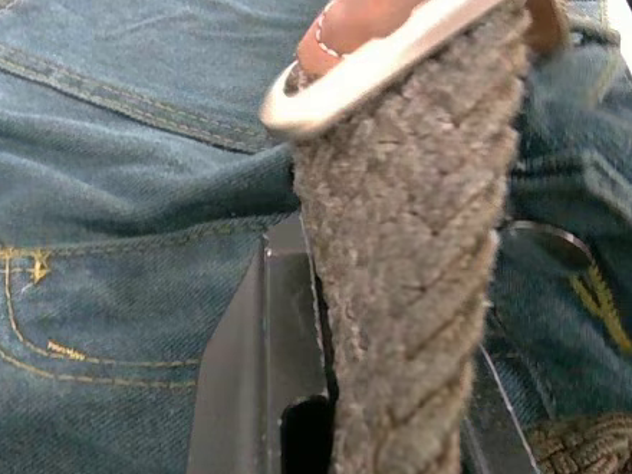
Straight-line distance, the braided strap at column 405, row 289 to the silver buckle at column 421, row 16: 1.2 inches.
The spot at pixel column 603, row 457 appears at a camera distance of 3.7 inches.
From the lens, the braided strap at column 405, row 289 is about 2.2 inches away.
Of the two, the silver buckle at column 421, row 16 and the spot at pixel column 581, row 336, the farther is the spot at pixel column 581, row 336.
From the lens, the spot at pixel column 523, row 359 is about 4.3 inches away.
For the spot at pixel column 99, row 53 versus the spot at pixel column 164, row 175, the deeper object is the spot at pixel column 99, row 53.
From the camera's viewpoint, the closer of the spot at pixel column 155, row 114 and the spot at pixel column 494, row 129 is the spot at pixel column 494, row 129.
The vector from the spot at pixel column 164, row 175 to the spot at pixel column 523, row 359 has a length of 4.5 inches.
